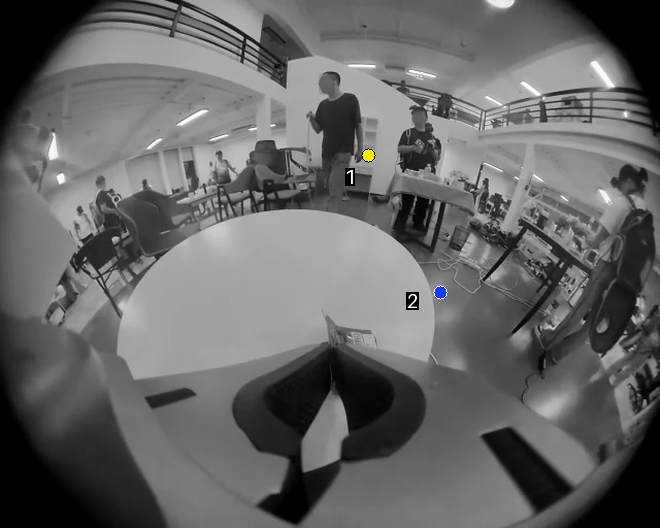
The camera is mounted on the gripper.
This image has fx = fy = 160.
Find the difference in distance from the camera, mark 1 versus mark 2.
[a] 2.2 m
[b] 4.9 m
[a] 2.2 m
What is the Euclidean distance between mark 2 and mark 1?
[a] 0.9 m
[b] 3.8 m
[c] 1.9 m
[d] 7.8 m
[b] 3.8 m
